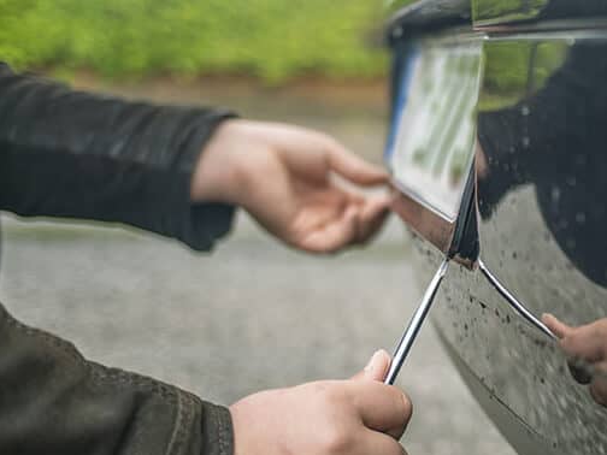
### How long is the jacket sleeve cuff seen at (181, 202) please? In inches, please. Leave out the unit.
5.5

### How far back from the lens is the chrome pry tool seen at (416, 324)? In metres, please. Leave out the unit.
0.809

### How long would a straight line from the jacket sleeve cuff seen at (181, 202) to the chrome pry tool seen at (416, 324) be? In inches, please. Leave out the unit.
18.1

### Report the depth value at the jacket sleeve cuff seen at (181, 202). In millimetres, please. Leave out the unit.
1207

